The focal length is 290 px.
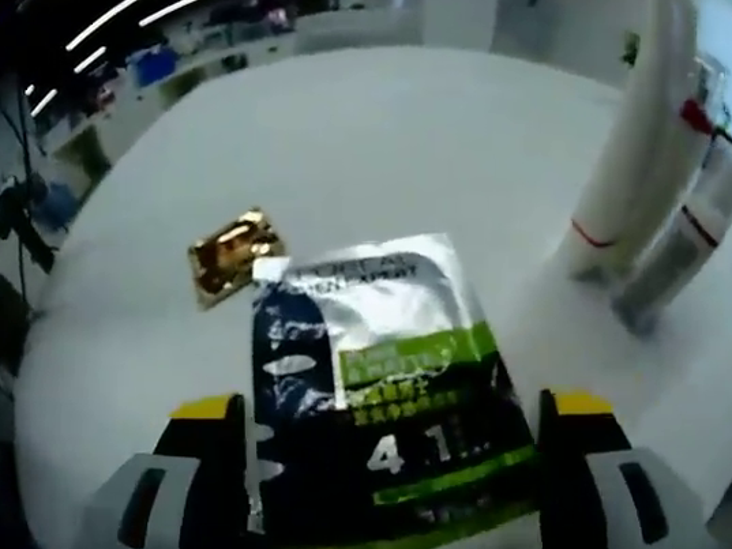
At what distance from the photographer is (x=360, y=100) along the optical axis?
0.347m

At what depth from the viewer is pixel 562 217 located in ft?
0.602

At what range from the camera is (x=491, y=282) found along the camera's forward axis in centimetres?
15.2

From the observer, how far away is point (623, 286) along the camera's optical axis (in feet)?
0.459

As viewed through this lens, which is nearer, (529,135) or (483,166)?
(483,166)

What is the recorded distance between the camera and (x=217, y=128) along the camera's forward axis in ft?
1.109

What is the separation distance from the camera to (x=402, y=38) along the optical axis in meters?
0.801

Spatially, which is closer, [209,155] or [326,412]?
[326,412]

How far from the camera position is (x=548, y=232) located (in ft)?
0.573

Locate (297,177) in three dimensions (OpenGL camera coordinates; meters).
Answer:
(-0.058, 0.080, -0.228)

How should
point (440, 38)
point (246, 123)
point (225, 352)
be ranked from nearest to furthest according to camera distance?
point (225, 352), point (246, 123), point (440, 38)

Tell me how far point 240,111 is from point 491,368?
1.561ft

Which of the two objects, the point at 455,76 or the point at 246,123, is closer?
the point at 246,123

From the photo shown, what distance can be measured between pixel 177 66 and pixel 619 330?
3.229 meters

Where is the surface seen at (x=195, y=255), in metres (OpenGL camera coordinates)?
(-0.122, 0.013, -0.180)

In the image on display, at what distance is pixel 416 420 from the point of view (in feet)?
0.352

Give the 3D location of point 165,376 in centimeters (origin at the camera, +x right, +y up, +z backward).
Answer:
(-11.3, -5.7, -12.6)

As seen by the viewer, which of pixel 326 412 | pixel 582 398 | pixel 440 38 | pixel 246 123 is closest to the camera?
pixel 582 398

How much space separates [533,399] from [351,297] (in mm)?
105

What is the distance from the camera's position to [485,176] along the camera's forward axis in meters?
0.216

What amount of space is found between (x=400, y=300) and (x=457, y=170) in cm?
13.9

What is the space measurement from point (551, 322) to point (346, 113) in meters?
0.312

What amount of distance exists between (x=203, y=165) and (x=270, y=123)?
10.6 centimetres
